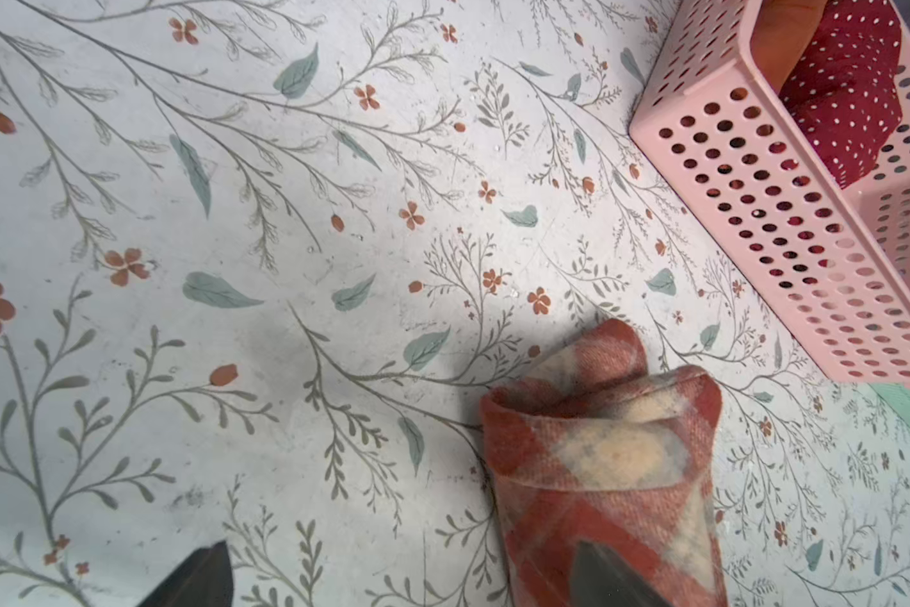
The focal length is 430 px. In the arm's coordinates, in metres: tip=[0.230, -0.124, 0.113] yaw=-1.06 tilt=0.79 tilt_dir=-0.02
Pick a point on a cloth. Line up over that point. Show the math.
Cloth: at (595, 432)
Spot straight below the gripper: (287, 492)
Gap right in the picture ≈ 0.120 m
Gap up in the picture ≈ 0.023 m
Picture right, in the arm's axes = (cos(yaw), sin(yaw)) = (cos(-1.06), sin(-1.06)) = (0.489, -0.872)
Picture up, in the arm's axes = (-sin(yaw), cos(yaw)) = (0.872, 0.489)
Move = gap right * picture right + gap up * picture up = 0.120 * (0.489, -0.872) + 0.023 * (0.872, 0.489) = (0.079, -0.093) m
Goal = tip + move = (0.230, -0.124) + (0.079, -0.093) = (0.309, -0.217) m
Distance to move = sqrt(0.079^2 + (-0.093)^2) = 0.122 m
Lined up before moving (within 0.02 m)? 0.122 >= 0.02, so no
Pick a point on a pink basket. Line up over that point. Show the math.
Pink basket: at (830, 250)
Spot straight below the gripper: (287, 492)
Gap right in the picture ≈ 0.357 m
Gap up in the picture ≈ 0.136 m
Picture right, in the arm's axes = (cos(yaw), sin(yaw)) = (cos(-1.06), sin(-1.06)) = (0.489, -0.872)
Picture up, in the arm's axes = (-sin(yaw), cos(yaw)) = (0.872, 0.489)
Move = gap right * picture right + gap up * picture up = 0.357 * (0.489, -0.872) + 0.136 * (0.872, 0.489) = (0.293, -0.245) m
Goal = tip + move = (0.230, -0.124) + (0.293, -0.245) = (0.523, -0.369) m
Distance to move = sqrt(0.293^2 + (-0.245)^2) = 0.382 m
Lined up before moving (within 0.02 m)? 0.382 >= 0.02, so no
